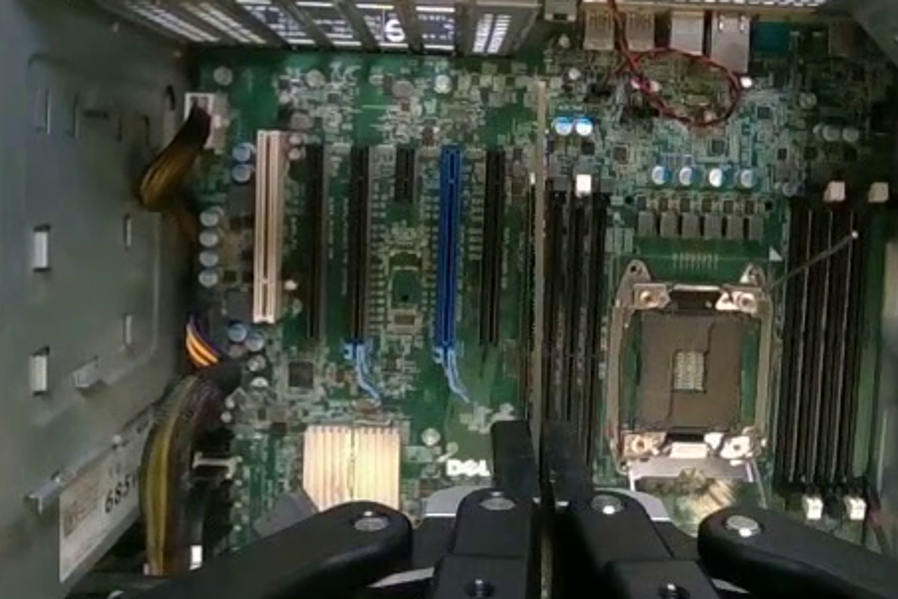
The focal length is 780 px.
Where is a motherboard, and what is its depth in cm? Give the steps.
Pixel: (452, 246)
Edges: (194, 279), (880, 264)
Span in pixels = √((880 − 194)² + (279 − 264)²) = 686 px
Real span ≈ 31.9 cm
Depth = focal length × real span / span in pixels = 780 × 31.9 / 686 = 36.3 cm
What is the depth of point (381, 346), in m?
0.36
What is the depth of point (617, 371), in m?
0.37
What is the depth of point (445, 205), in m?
0.36
